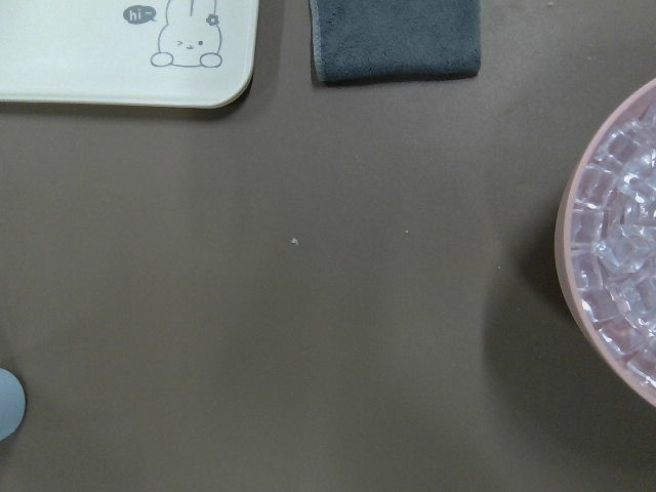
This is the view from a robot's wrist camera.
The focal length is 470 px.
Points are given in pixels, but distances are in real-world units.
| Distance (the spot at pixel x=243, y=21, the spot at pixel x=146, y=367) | 28 cm |
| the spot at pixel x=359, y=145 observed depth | 36 cm |
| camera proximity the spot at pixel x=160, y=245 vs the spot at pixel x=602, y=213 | the spot at pixel x=602, y=213 |
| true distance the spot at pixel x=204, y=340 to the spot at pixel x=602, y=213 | 28 cm |
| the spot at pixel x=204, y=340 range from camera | 36 cm |
